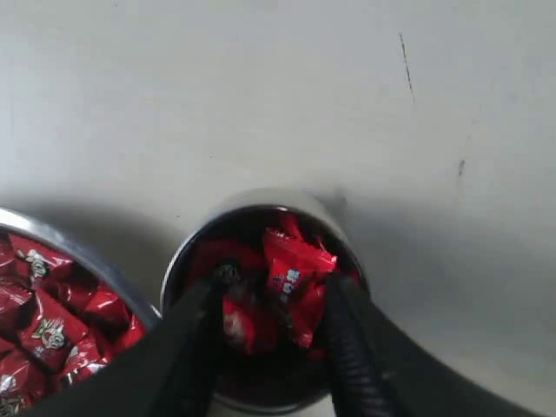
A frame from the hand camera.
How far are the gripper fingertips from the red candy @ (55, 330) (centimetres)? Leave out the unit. 12.5
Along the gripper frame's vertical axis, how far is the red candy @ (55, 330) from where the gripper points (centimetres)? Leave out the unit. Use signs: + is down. 5.3
